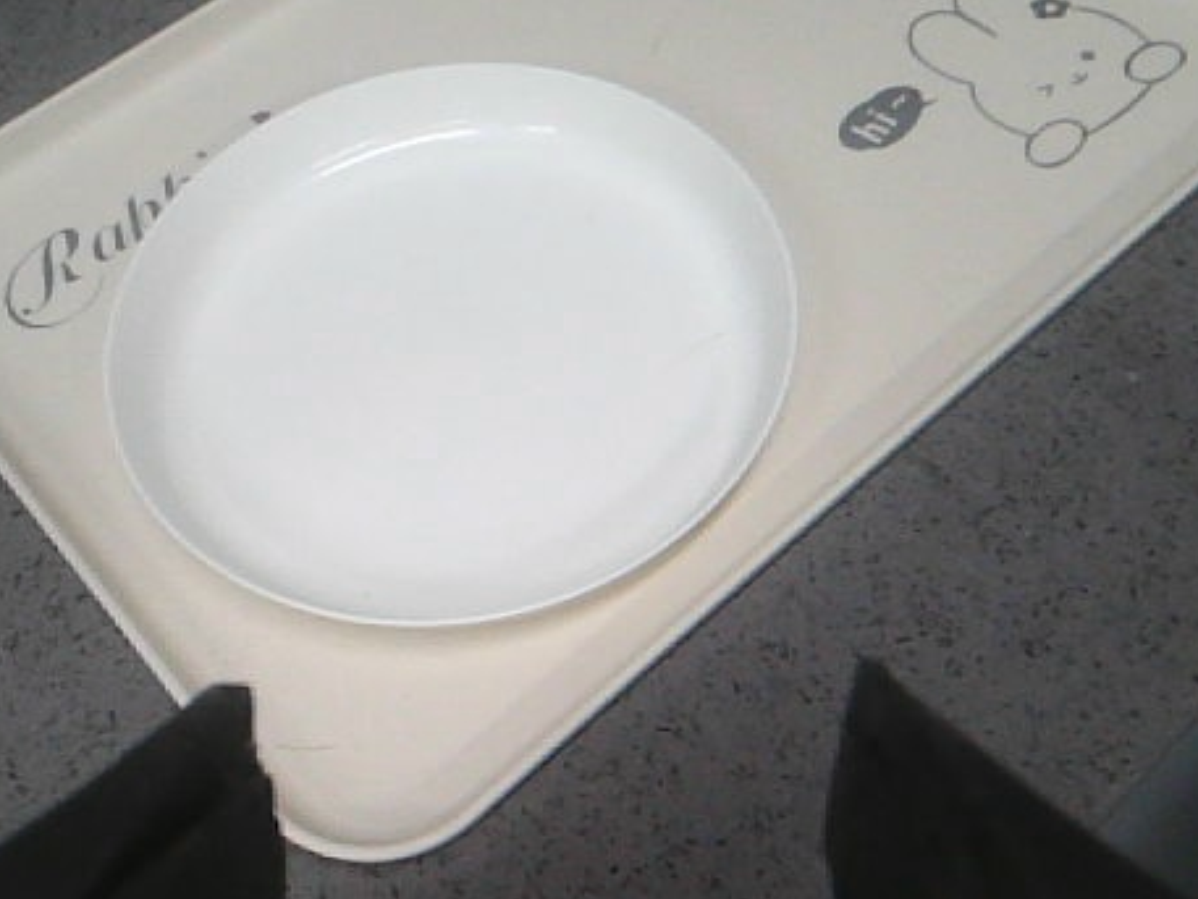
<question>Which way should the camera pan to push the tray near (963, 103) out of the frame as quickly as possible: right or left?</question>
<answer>Left</answer>
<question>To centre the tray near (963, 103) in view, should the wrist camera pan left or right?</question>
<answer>Right</answer>
